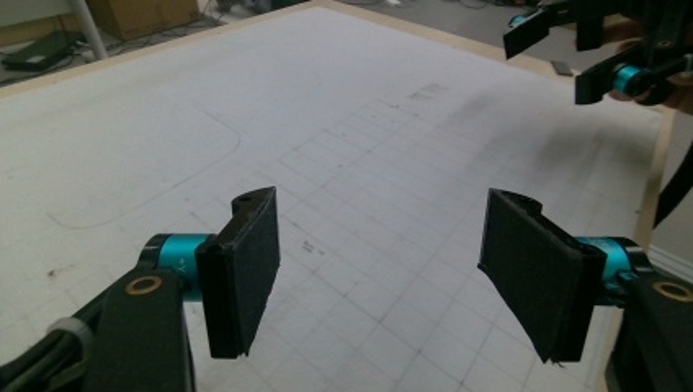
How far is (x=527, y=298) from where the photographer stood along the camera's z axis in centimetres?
8.2

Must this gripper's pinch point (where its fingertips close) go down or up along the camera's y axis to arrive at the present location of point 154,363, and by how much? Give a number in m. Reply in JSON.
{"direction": "down", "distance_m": 0.017}

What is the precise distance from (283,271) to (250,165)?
0.10m

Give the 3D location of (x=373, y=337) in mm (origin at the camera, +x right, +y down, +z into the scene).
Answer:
(15, 73, 180)

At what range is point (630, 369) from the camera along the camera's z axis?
0.06 metres

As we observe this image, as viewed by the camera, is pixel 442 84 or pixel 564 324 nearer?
pixel 564 324

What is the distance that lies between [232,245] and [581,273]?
6.8 centimetres

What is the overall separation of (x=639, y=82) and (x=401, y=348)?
24.7 cm

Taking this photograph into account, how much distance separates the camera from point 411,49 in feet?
1.56

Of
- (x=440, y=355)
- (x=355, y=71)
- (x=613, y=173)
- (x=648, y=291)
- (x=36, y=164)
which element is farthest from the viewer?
(x=355, y=71)

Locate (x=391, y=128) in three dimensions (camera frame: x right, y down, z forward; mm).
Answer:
(43, -62, 330)

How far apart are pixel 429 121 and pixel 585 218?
0.510ft

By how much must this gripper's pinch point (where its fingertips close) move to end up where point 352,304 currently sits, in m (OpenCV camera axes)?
(-0.007, 0.053, 0.080)

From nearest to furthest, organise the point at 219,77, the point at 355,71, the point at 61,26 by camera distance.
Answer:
1. the point at 219,77
2. the point at 355,71
3. the point at 61,26

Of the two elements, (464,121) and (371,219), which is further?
(464,121)

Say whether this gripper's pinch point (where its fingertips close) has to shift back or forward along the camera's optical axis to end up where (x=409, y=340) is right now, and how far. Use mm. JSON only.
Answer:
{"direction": "forward", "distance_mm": 67}

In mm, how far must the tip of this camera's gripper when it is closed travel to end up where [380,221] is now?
129

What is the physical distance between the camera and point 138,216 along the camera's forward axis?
9.13 inches

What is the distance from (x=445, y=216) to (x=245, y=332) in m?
0.20

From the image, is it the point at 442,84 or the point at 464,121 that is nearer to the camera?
the point at 464,121

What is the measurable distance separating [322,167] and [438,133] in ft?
0.40

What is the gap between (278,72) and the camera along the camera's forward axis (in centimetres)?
40.0

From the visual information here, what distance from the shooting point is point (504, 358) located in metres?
0.18

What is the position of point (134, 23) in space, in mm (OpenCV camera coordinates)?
(-1236, -1006, 2063)

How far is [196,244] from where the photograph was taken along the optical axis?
0.260 ft

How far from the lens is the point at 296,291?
0.20 metres

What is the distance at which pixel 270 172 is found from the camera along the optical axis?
10.67 inches
